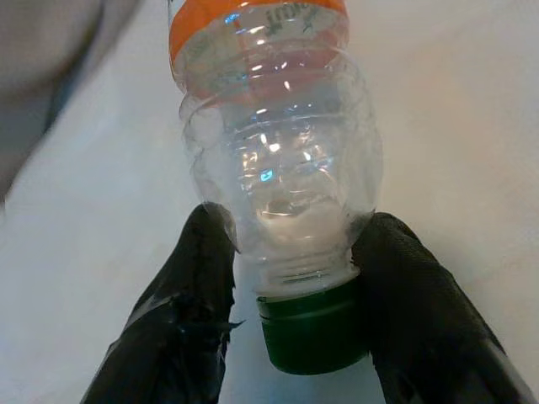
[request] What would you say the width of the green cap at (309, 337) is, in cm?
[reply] Roughly 2.3 cm.
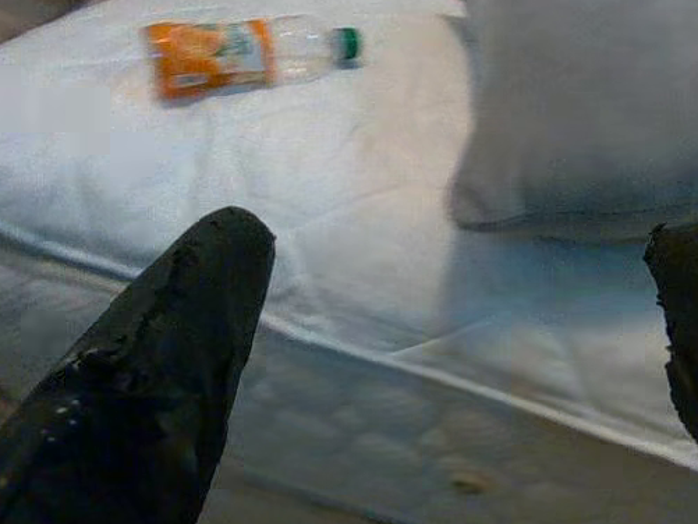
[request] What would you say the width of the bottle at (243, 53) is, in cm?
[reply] Roughly 5.7 cm.
